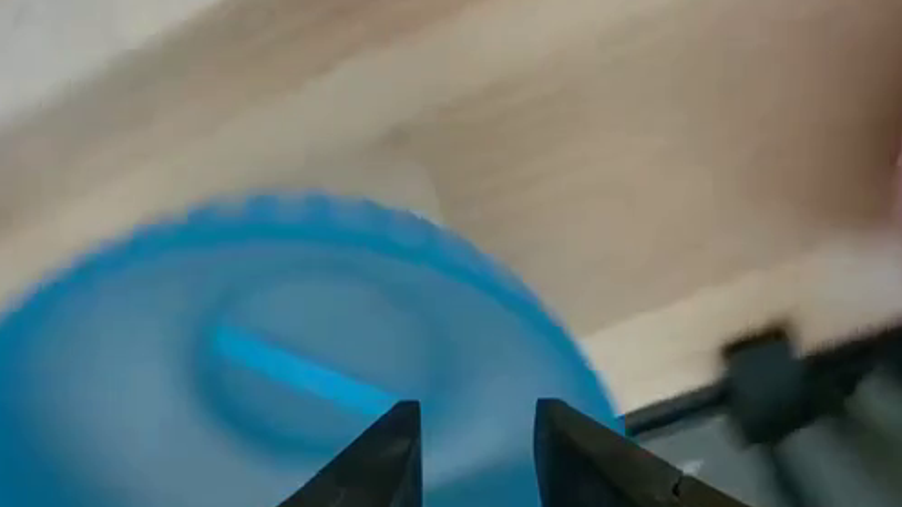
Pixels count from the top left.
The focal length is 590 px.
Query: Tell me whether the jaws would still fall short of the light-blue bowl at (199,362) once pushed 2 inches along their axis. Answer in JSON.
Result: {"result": true}
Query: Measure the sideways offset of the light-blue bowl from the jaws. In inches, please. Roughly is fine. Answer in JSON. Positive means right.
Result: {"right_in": -3}
